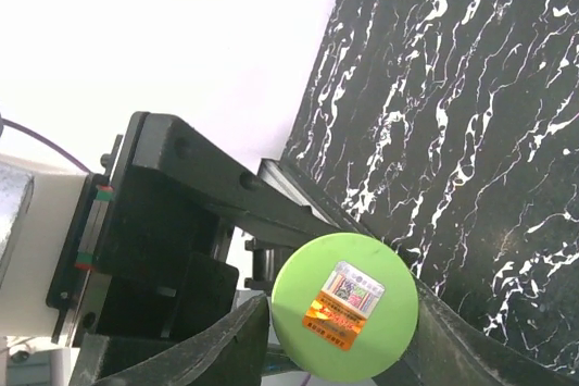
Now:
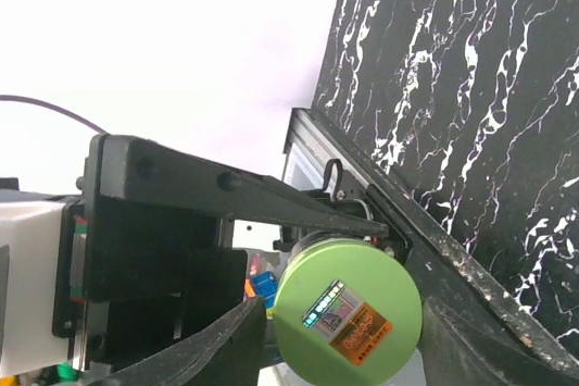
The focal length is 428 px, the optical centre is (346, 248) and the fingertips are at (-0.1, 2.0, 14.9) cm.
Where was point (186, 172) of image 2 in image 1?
[214, 161]
